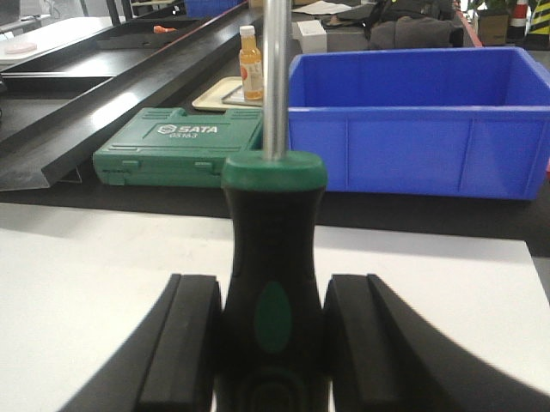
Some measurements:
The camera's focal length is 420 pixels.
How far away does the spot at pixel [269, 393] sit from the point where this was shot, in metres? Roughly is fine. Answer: Depth: 0.10 metres.
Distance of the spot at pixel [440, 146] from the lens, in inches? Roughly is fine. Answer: Maybe 28 inches.
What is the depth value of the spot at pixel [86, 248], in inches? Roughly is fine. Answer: The camera is 31 inches from the spot at pixel [86, 248].
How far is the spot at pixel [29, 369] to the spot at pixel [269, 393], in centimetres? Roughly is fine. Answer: My estimate is 61 centimetres.
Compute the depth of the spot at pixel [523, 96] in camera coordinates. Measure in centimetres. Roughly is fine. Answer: 81 centimetres from the camera.
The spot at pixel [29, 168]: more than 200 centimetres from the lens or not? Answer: No.
